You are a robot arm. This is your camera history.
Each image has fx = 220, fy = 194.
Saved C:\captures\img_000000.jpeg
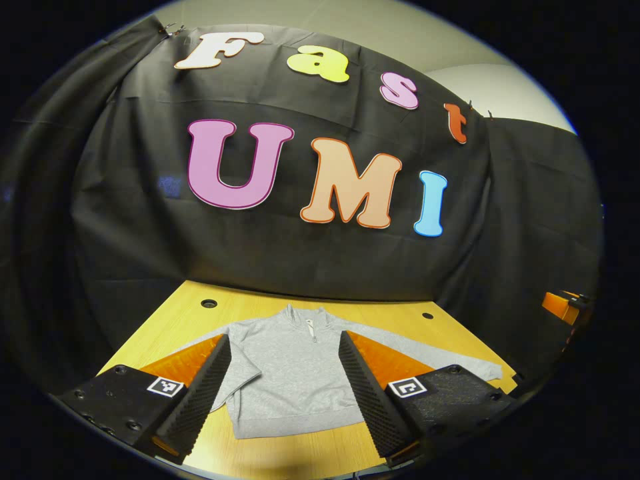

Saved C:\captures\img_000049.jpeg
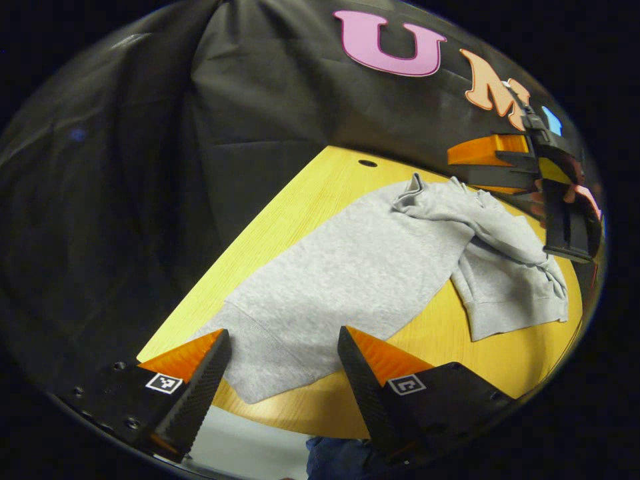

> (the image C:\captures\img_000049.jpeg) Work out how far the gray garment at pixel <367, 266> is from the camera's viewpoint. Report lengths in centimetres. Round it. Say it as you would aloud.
Twenty-three centimetres
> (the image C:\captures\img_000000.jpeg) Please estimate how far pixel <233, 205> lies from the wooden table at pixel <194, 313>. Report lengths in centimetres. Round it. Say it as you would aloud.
Thirty-seven centimetres
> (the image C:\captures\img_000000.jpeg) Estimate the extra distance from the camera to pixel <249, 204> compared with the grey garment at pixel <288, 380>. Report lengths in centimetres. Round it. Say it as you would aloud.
Twenty-four centimetres
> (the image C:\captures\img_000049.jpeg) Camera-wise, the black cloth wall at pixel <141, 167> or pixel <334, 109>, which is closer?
The black cloth wall at pixel <141, 167>
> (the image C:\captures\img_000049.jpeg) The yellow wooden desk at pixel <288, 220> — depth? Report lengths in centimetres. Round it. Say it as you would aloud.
Twenty-eight centimetres
